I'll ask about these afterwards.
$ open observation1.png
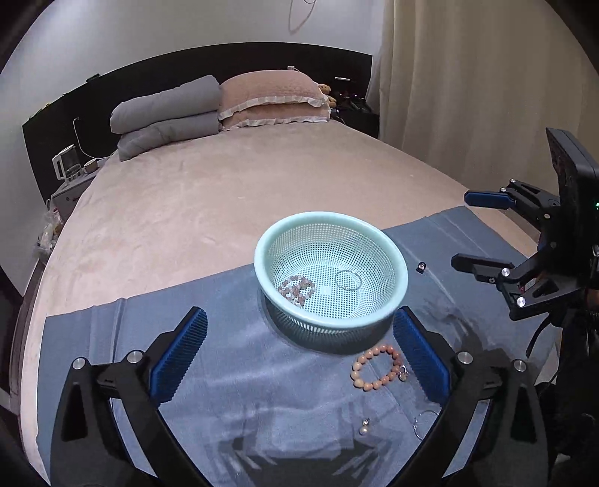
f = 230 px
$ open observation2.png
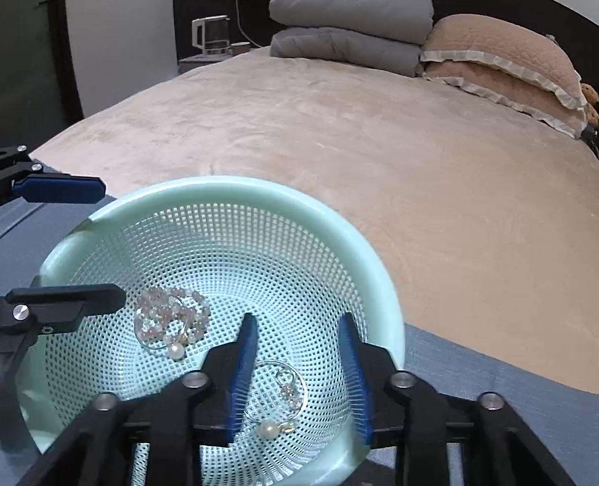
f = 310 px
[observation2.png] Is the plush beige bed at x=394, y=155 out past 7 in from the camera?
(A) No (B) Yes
B
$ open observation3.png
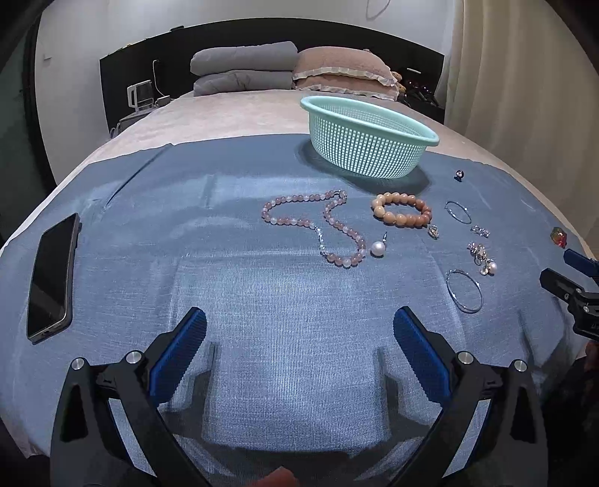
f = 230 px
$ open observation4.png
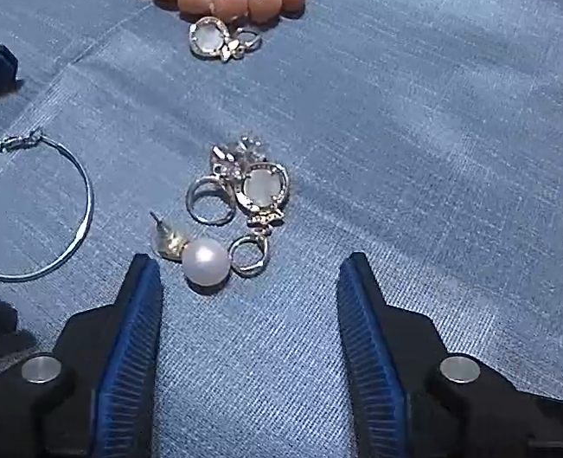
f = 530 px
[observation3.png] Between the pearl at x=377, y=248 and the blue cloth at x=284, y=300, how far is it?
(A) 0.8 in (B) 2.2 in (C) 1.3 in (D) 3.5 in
D
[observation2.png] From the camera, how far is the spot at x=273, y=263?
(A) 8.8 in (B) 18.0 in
A
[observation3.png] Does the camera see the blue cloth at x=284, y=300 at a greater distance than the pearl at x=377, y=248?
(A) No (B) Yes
A
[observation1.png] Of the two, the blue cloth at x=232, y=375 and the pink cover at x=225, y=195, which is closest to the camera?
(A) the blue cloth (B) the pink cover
A
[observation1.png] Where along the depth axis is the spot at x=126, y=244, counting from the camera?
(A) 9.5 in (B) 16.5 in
B
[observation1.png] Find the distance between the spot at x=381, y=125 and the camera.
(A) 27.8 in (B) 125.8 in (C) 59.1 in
C
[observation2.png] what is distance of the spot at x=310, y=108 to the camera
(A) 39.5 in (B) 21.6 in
B
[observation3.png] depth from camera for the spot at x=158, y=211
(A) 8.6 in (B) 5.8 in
A
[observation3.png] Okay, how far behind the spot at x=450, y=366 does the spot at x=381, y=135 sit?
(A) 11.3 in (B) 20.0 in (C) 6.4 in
C
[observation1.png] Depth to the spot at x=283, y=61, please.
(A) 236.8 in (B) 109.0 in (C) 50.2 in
C
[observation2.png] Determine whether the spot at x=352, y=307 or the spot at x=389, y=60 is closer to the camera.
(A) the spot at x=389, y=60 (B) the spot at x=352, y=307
B
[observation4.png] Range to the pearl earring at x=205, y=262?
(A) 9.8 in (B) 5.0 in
B
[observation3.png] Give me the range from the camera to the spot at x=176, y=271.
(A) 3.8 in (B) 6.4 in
B
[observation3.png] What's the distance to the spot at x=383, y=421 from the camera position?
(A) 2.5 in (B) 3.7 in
B
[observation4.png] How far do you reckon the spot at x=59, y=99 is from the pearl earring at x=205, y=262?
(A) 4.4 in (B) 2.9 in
B
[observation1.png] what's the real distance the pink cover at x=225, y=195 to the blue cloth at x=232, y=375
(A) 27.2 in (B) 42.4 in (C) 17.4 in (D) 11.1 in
C
